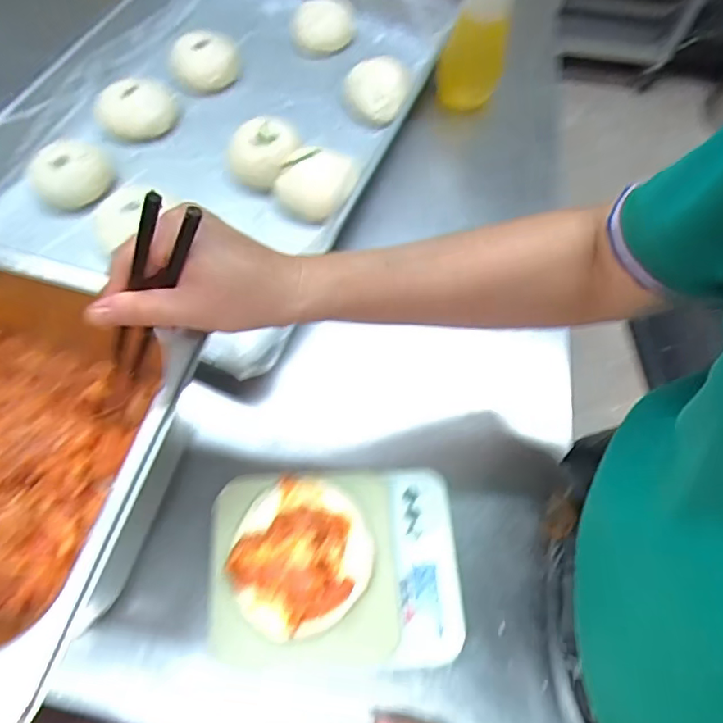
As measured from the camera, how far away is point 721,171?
26.0cm

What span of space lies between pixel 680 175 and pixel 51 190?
24.31 inches

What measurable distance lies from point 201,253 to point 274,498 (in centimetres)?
20.9

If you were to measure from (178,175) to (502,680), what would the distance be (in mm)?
622

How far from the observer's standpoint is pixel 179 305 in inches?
12.05

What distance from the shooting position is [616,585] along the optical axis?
0.920 ft

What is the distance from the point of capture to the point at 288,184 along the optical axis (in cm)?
60.9

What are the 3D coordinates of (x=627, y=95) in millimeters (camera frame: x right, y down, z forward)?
(927, -927, 1865)

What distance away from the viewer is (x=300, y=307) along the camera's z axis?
0.323m

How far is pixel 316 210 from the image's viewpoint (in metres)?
0.604

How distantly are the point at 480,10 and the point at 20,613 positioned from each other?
0.787 meters

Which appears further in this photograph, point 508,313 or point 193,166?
point 193,166

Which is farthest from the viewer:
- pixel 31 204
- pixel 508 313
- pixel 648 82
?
pixel 648 82

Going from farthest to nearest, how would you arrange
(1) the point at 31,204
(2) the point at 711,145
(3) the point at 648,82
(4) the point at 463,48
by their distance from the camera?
1. (3) the point at 648,82
2. (4) the point at 463,48
3. (1) the point at 31,204
4. (2) the point at 711,145

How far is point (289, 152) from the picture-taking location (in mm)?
594

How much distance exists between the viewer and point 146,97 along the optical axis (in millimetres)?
660

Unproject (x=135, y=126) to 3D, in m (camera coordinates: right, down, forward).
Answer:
(-0.284, -0.295, 0.672)

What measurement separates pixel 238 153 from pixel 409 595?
0.501 m

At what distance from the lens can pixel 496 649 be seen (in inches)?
16.61

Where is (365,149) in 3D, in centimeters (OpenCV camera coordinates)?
(0.5, -27.9, 70.3)

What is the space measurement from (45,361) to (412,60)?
67.1 cm

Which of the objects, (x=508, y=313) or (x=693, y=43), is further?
(x=693, y=43)

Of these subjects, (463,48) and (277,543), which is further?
(463,48)
